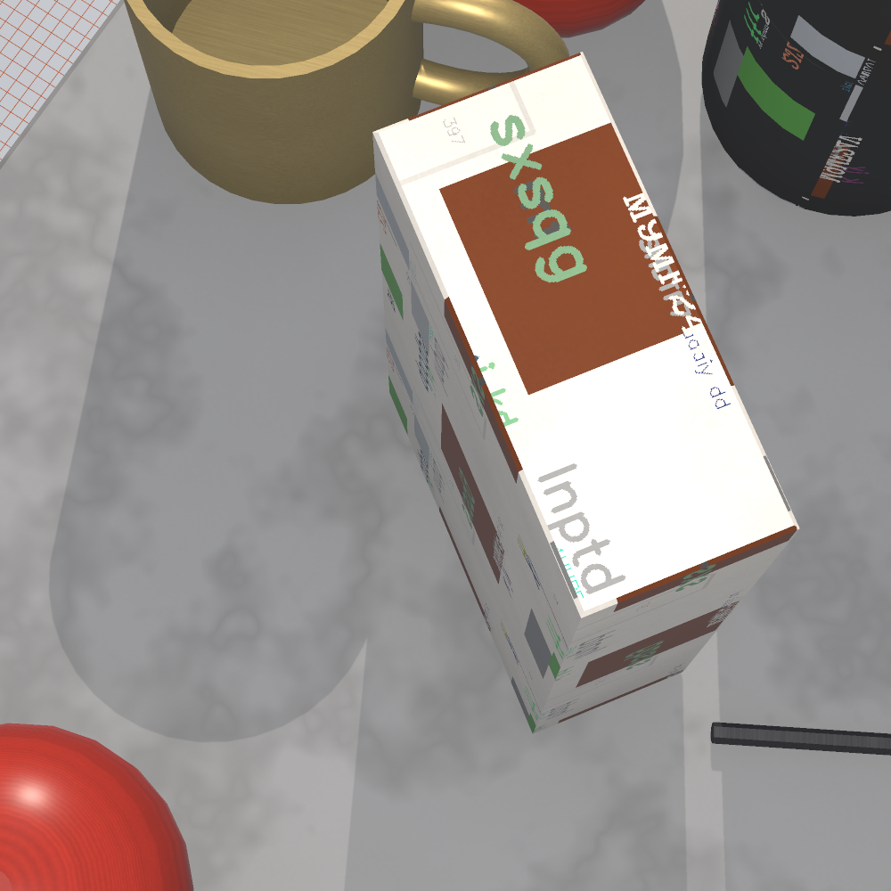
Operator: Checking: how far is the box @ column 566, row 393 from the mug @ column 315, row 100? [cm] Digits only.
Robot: 15.6
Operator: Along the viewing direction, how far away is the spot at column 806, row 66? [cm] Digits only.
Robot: 49.3
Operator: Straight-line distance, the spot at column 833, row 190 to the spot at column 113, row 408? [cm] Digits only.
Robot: 18.4
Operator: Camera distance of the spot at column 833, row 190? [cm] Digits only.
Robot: 54.8
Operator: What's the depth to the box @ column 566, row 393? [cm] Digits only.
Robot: 37.6
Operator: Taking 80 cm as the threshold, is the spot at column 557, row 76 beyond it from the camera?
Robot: no
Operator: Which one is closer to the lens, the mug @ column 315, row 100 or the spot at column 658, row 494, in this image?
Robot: spot at column 658, row 494
